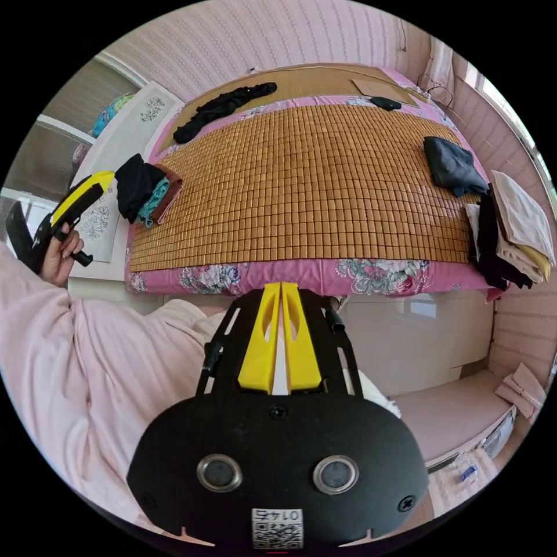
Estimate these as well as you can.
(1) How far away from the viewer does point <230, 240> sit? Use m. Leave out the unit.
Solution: 0.482
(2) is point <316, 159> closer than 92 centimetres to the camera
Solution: Yes
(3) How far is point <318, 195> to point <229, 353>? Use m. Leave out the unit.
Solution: 0.471
